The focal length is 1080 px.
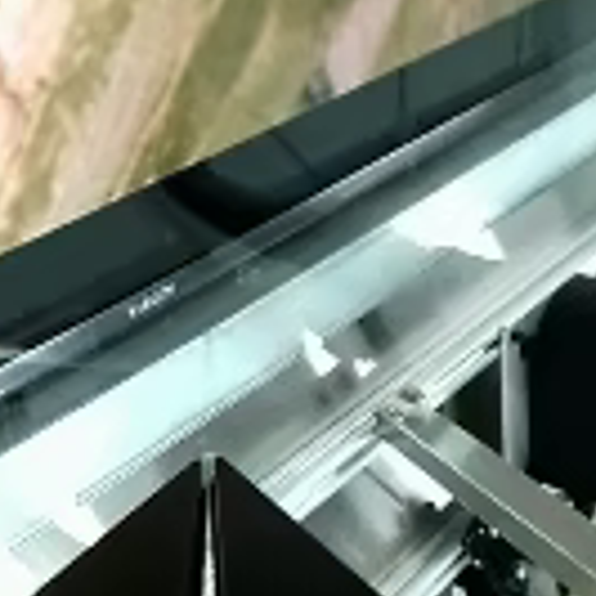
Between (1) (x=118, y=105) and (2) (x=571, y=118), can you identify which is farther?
(2) (x=571, y=118)

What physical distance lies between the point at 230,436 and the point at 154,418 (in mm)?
53

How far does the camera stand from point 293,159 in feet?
1.704

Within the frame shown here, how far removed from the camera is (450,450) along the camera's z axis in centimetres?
53.1

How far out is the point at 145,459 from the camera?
0.457 metres

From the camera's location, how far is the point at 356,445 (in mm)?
557

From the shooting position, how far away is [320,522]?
56.7 cm

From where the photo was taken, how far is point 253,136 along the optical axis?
19.32 inches

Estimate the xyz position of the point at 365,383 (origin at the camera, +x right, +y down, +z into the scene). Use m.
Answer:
(0.035, 0.045, 0.576)

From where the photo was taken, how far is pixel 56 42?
1.258 feet

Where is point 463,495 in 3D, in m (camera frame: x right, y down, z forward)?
(0.077, 0.092, 0.508)

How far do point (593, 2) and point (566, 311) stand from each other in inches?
7.74

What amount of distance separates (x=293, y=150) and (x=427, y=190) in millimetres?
105

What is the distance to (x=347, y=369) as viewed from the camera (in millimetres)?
563

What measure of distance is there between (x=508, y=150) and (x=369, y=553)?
0.247 meters

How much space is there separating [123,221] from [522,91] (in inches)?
12.37

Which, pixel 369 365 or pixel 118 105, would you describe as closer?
pixel 118 105

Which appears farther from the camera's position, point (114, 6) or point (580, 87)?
point (580, 87)

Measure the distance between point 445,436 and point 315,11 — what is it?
216mm

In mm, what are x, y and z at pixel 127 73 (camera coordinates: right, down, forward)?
(-65, -86, 413)

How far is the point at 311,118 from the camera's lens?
51.9cm
